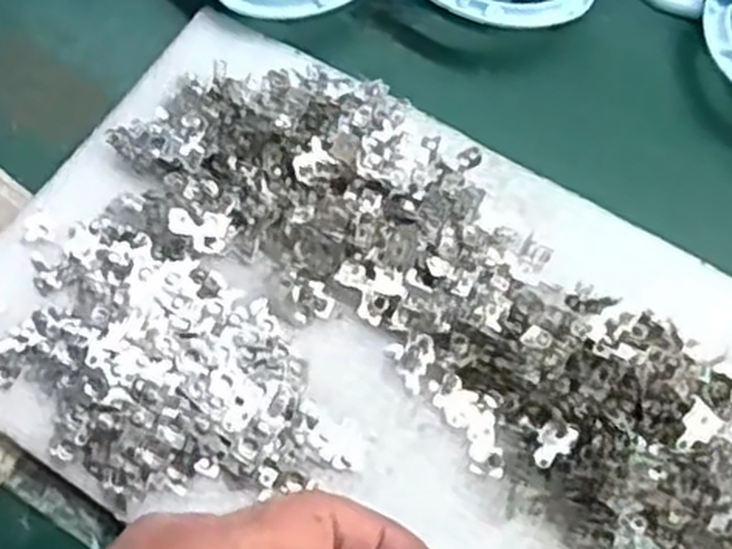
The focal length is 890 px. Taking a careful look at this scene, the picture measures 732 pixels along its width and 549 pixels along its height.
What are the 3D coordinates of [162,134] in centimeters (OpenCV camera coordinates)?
(-7.7, -5.3, 32.8)

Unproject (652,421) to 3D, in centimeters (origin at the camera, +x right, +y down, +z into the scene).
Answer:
(8.9, 4.6, 31.1)

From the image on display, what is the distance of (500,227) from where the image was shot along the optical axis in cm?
34.1

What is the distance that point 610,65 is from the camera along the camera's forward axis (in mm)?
395

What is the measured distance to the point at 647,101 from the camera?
15.50 inches

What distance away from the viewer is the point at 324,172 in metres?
0.323

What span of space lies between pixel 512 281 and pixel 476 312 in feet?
0.066

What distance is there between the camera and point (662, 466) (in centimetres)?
30.6

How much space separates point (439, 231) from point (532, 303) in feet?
0.131

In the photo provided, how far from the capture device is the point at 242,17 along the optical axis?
1.212 ft

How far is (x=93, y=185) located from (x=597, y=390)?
0.189 metres

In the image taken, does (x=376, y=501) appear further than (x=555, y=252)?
No

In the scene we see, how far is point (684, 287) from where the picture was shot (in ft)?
1.144

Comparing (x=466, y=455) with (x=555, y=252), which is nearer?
(x=466, y=455)

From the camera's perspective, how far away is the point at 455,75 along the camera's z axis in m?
0.381

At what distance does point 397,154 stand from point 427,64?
64mm

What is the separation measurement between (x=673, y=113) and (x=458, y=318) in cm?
14.5

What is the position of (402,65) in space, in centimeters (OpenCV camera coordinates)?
(1.5, -8.8, 37.7)

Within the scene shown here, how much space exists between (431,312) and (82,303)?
121 millimetres

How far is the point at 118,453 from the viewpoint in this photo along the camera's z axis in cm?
28.6
